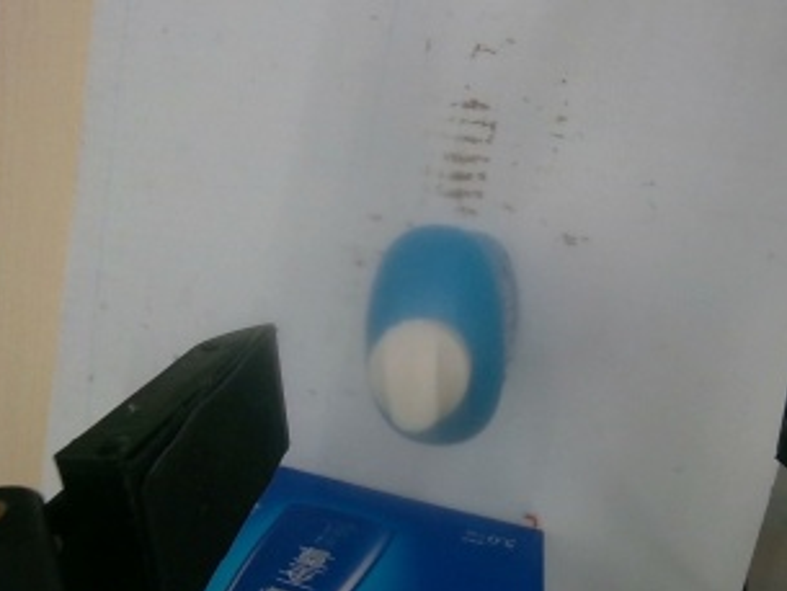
need width of the white cap located at (419, 360)
[inches]
Answer:
1.3
Work out how far the blue bottle located at (442, 305) is from the camera's viewpoint. [inches]
Answer:
7.6
